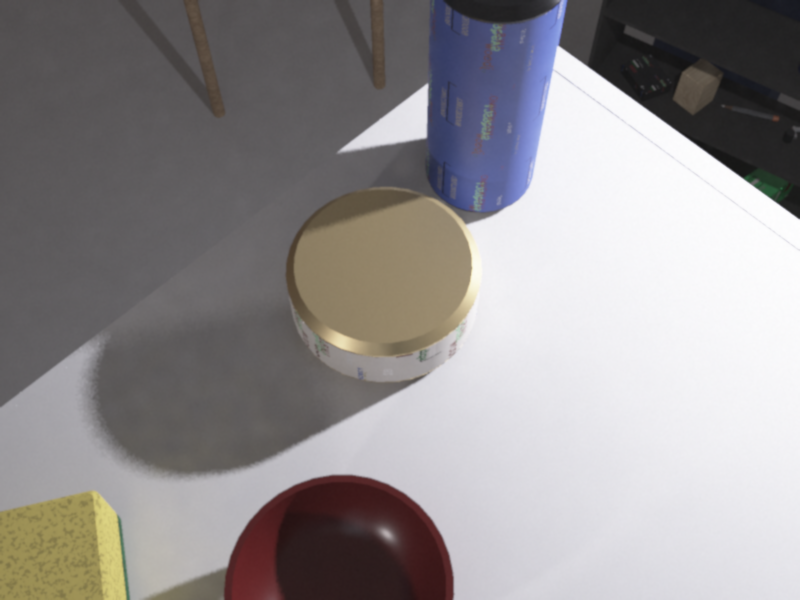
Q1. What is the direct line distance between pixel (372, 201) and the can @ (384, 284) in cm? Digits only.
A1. 4.3

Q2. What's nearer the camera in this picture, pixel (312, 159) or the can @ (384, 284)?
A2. can @ (384, 284)

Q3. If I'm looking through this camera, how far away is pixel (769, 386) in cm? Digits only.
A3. 43.7

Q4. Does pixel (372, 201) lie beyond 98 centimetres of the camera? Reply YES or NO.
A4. NO

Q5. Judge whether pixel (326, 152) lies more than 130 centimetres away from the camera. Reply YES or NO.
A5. YES

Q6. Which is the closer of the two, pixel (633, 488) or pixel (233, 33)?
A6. pixel (633, 488)

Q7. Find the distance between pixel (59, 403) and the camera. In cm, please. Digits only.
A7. 43.5

